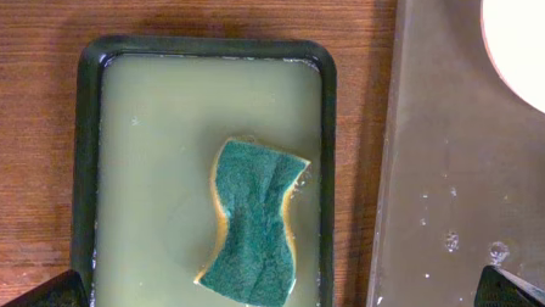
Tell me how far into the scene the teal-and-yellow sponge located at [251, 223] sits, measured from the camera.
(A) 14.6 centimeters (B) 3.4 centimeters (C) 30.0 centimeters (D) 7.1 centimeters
C
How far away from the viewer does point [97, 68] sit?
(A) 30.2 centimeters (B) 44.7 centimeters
A
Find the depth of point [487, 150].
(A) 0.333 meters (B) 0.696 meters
A
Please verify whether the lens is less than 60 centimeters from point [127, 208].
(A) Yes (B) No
A
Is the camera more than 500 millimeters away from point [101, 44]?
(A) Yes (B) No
B
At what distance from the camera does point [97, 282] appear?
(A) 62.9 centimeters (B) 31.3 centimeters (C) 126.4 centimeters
B
